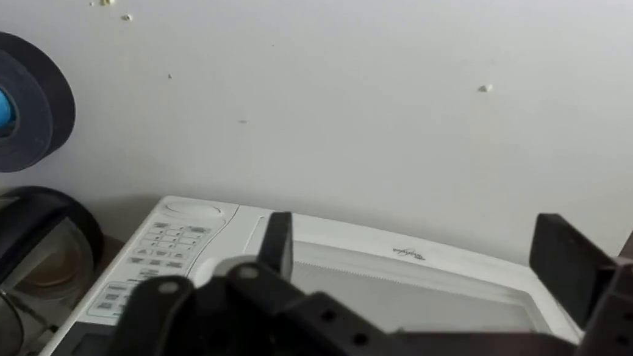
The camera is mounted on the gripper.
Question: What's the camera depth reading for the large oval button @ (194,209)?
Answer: 54.3cm.

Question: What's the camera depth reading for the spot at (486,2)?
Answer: 46.6cm.

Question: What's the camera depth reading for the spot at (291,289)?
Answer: 10.7cm.

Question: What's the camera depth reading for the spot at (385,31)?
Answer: 48.6cm.

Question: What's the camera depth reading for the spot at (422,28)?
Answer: 48.2cm.

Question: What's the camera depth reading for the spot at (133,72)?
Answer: 52.4cm.

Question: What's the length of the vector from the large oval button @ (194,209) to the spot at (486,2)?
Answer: 40.1cm.

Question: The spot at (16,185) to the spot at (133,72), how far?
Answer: 23.8cm.

